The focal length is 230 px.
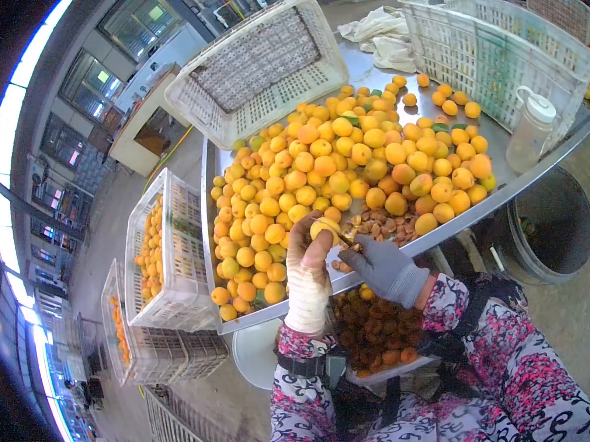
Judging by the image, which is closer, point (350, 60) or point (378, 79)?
point (378, 79)

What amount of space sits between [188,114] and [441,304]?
2.606 feet

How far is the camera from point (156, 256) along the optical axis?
0.623 m

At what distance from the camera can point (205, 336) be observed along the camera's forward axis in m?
0.874

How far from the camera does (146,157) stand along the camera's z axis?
2083 mm

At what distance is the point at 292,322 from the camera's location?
0.960 feet

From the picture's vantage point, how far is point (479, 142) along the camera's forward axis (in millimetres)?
344

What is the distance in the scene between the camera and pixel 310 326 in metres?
0.290

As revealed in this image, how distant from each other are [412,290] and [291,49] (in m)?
0.915

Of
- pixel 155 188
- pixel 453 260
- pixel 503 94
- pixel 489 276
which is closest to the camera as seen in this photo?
pixel 503 94

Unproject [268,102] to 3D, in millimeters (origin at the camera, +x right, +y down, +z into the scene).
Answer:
(-114, -453, 779)

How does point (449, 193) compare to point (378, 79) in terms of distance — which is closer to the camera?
point (449, 193)

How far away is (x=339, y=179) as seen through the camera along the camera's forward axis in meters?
0.455

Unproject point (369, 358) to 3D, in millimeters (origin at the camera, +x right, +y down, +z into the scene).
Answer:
(178, 353, 472)

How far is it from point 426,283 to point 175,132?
2.835 metres

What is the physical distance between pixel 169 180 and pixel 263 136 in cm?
38.1

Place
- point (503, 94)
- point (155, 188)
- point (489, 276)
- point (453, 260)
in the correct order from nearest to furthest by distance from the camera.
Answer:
point (503, 94) < point (489, 276) < point (453, 260) < point (155, 188)

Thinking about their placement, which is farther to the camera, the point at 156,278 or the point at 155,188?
the point at 155,188

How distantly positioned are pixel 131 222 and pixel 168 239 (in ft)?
1.353

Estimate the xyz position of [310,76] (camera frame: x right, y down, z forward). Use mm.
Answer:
(40, -548, 732)

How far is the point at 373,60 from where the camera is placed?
2.087 feet

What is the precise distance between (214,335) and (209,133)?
0.870 m

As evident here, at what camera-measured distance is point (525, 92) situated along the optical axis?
0.214 m
